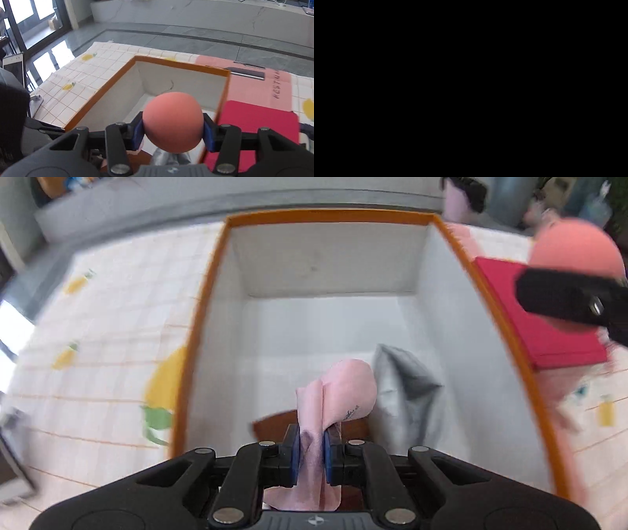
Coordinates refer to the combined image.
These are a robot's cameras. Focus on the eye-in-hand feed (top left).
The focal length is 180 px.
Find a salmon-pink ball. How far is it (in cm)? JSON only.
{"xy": [173, 121], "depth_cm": 10.7}
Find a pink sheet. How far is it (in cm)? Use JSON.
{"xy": [260, 85], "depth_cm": 42.3}
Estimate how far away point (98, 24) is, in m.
2.207
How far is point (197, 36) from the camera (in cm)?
158.3
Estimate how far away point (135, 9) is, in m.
1.907
